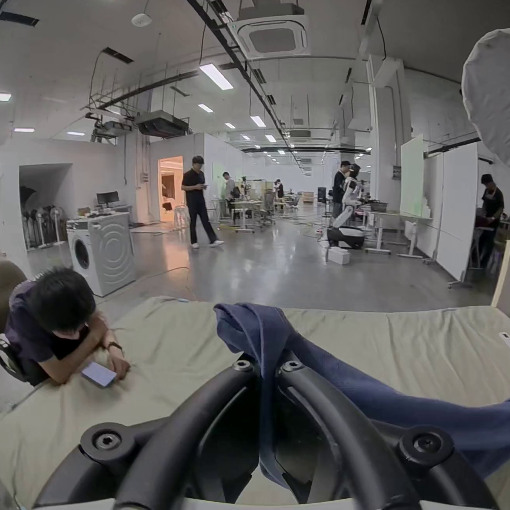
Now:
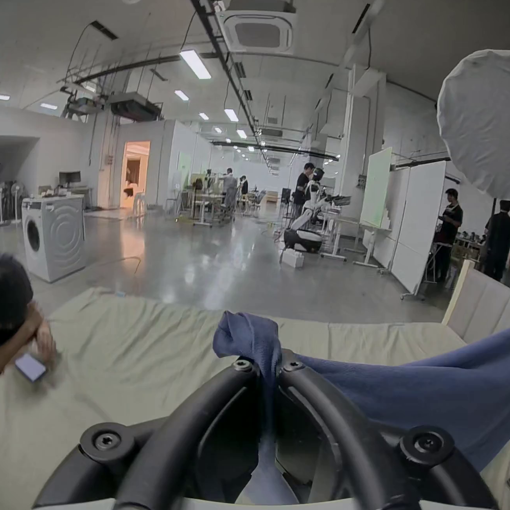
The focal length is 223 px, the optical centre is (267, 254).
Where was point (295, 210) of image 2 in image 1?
[335, 208]
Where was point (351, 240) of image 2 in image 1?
[393, 233]
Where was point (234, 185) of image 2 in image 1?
[271, 190]
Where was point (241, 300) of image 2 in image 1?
[288, 300]
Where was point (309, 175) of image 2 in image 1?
[345, 172]
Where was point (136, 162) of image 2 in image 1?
[170, 177]
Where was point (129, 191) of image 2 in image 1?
[167, 205]
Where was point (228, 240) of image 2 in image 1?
[270, 243]
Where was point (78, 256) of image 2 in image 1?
[127, 270]
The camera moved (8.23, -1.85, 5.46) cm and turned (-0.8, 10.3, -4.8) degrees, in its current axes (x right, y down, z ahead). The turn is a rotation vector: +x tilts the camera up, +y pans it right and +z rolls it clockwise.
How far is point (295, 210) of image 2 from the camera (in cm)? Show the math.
In image 1: (335, 208)
Lens distortion: small
With the camera's turn undone = (335, 208) rotated by (0.8, -10.3, 4.8) degrees = (297, 211)
Shift in x = 297 − 295 = 2 px, too small to triangulate
Estimated depth ≈ 443.5 cm
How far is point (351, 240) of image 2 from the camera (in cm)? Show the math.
In image 1: (393, 233)
Lens distortion: too large to triangulate
Estimated depth ≈ 520.2 cm
